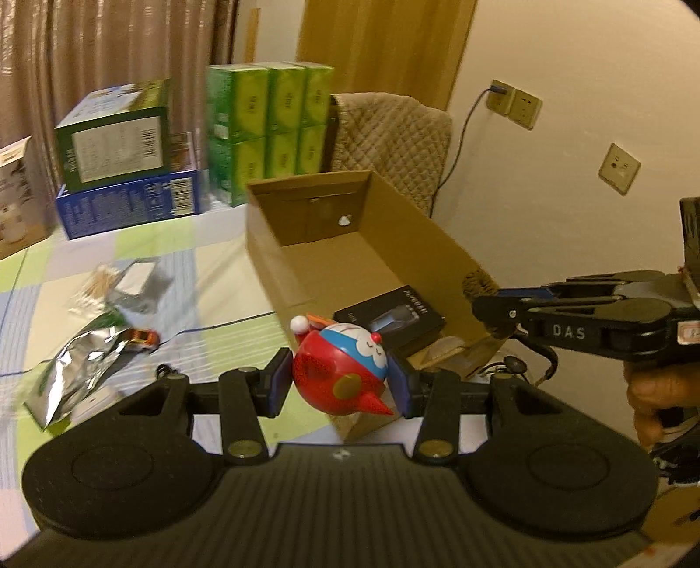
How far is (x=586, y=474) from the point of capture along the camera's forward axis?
0.134 feet

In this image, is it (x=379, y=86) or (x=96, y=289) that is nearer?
(x=96, y=289)

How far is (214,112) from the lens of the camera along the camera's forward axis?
1.625 ft

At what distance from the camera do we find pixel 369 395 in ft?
0.427

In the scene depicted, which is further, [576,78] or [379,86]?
[379,86]

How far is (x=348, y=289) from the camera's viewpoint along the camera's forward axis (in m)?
0.496

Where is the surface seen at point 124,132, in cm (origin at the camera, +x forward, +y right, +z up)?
(39.8, -34.3, 23.0)

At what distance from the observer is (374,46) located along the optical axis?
2.172 feet

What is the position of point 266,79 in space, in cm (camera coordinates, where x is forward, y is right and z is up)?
(48.3, -13.1, 34.5)

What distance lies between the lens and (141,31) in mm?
883

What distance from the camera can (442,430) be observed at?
0.220ft

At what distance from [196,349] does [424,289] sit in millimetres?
329

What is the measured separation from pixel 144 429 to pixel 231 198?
589 mm

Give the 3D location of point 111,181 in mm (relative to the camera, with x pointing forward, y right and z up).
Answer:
(440, -392, 163)

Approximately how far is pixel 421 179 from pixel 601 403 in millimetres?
855

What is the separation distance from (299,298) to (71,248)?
474mm

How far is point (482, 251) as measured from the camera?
928 millimetres

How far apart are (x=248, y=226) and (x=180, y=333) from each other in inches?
7.08

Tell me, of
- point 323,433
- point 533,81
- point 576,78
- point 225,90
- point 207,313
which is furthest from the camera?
point 533,81

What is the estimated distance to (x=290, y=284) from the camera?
0.328 metres

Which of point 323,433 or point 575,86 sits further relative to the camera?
point 575,86

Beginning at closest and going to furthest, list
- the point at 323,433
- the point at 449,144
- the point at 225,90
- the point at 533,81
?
the point at 323,433
the point at 225,90
the point at 533,81
the point at 449,144

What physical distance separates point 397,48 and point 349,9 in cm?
17.6
